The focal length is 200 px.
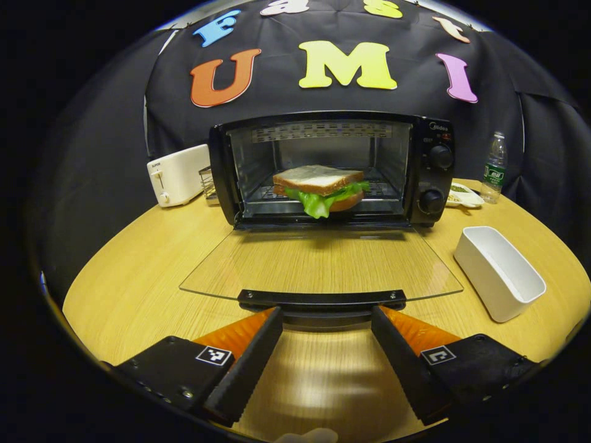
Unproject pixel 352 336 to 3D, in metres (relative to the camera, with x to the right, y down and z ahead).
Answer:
(0.045, 0.116, 0.139)

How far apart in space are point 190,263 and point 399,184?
34.3cm

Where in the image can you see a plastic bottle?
[494, 167]

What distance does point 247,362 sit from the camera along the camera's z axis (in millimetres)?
71

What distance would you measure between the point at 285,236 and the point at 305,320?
6.93 inches

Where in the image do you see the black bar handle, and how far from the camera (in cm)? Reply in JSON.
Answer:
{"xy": [322, 299], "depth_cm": 14.4}

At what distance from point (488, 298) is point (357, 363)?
0.15 m

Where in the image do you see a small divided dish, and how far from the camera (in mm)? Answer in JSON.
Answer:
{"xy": [463, 195], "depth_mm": 327}

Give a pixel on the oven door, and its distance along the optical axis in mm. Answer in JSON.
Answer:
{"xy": [319, 264], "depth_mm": 237}

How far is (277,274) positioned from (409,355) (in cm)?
18.6

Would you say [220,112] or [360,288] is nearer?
[360,288]

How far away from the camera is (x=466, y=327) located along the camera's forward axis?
108 mm

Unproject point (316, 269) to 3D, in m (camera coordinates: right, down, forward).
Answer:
(0.024, 0.066, 0.230)

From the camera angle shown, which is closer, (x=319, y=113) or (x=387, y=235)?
(x=319, y=113)

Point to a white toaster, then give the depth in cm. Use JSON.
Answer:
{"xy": [178, 175], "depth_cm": 44.8}

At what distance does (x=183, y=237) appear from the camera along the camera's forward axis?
13.24 inches

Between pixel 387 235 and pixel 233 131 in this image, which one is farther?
pixel 387 235

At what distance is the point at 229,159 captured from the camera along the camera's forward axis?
0.26 metres

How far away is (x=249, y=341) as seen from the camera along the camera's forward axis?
0.09m

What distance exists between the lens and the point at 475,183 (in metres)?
0.44

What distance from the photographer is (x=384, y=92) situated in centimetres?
47.3

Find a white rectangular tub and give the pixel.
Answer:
(499, 272)

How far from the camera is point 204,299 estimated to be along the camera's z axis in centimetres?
20.0
